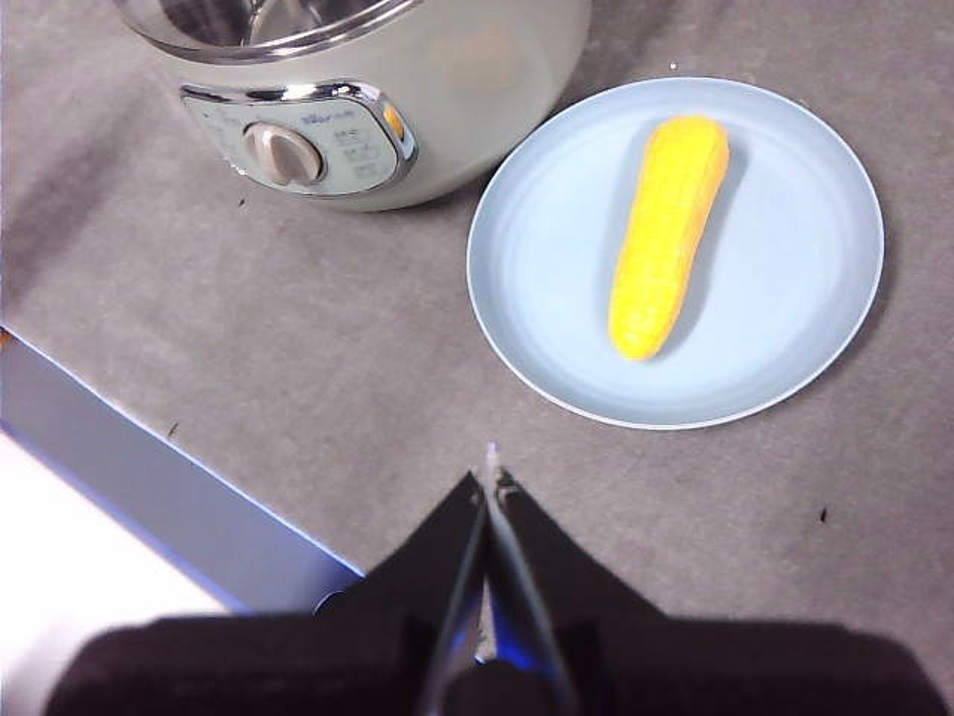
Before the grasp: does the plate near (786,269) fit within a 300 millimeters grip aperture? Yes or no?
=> Yes
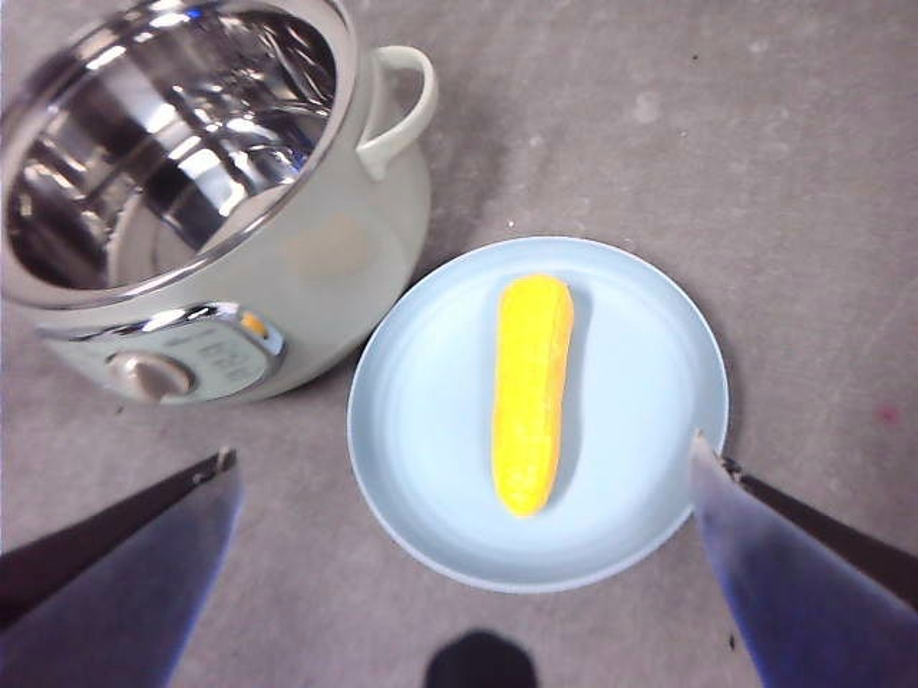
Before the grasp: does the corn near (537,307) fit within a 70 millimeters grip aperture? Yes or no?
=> Yes
